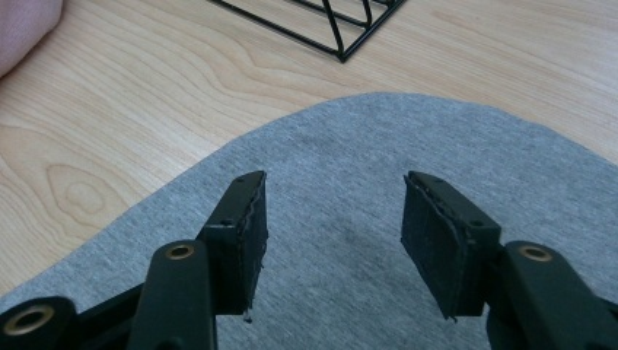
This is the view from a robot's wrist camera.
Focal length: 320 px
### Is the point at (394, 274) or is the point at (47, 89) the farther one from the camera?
the point at (47, 89)

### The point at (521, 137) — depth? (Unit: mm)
approximately 155mm

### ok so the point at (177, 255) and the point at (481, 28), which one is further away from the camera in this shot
the point at (481, 28)

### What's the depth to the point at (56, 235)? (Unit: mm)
approximately 147mm

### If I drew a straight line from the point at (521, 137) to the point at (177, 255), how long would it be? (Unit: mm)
approximately 163mm

